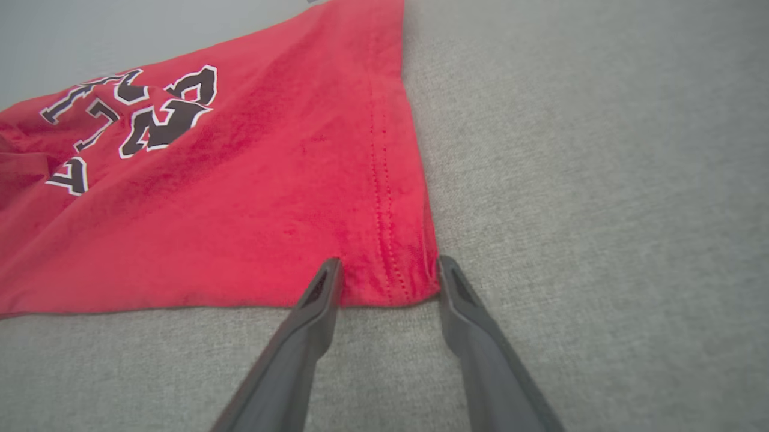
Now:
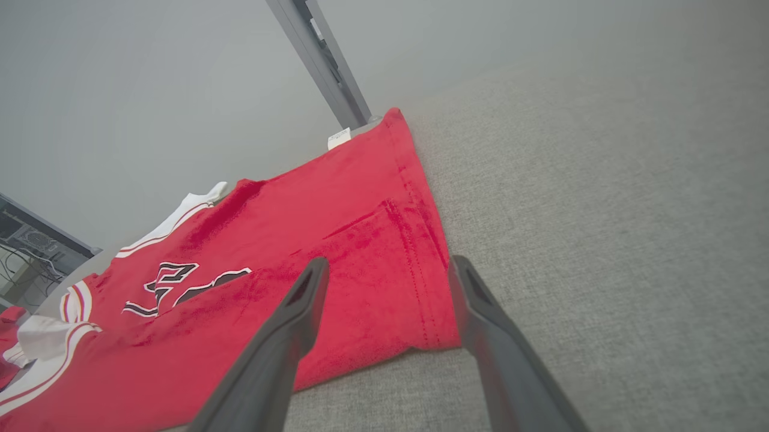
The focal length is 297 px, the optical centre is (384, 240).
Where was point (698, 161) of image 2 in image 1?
out of view
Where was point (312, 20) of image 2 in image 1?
out of view
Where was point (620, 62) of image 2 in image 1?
out of view
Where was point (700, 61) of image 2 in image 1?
out of view
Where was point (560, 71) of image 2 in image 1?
out of view
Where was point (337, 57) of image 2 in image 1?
out of view
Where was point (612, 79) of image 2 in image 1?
out of view
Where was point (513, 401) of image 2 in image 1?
on the gripper
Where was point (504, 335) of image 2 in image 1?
on the gripper
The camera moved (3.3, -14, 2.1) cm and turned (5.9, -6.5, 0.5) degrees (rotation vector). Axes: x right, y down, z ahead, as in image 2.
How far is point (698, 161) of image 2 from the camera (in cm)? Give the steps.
Same point in image 1: out of view, so can't triangulate
Depth by eye ≈ 13.7 cm
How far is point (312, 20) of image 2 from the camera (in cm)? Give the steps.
Same point in image 1: out of view, so can't triangulate
Depth by eye ≈ 50.2 cm
